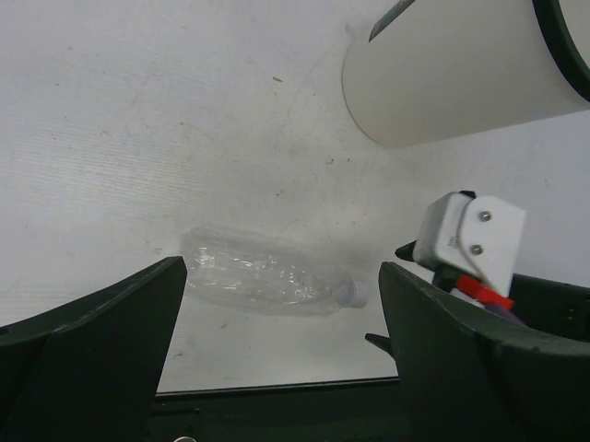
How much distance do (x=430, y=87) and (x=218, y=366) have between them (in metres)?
0.344

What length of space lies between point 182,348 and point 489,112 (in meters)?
0.363

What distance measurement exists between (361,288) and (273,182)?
174 mm

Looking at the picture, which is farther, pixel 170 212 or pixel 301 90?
pixel 301 90

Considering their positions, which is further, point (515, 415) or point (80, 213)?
point (80, 213)

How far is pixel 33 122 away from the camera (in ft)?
1.012

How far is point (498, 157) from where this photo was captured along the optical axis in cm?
57.5

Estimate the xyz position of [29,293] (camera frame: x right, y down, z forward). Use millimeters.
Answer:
(-225, 58, 306)

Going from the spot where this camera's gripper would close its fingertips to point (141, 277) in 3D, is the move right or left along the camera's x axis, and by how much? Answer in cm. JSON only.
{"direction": "left", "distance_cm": 4.3}

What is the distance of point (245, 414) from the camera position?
387mm

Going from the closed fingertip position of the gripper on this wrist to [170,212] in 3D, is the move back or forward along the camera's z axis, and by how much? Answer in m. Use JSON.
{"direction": "forward", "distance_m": 0.208}

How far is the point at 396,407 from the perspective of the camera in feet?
1.567

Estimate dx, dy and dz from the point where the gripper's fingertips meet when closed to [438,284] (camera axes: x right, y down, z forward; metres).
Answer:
(0.078, 0.012, 0.031)

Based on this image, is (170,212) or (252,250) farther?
(252,250)

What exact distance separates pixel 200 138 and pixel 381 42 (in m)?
0.211

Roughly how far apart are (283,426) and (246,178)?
0.281 meters

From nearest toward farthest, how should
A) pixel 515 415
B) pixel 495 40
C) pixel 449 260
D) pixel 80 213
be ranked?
pixel 515 415 → pixel 449 260 → pixel 495 40 → pixel 80 213

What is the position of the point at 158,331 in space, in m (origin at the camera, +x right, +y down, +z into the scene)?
(-0.045, 0.036, 0.121)

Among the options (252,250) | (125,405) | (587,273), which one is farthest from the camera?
(587,273)

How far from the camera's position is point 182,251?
361 mm

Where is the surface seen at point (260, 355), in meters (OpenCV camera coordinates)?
(-0.036, 0.143, 0.396)

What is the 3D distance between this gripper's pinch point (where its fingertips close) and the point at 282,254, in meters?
0.260

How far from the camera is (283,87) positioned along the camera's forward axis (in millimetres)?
412

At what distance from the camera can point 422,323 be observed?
0.101 meters

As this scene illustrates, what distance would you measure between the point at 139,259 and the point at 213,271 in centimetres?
7.2

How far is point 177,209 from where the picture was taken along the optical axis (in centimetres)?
36.0

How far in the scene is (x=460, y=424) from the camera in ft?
0.261
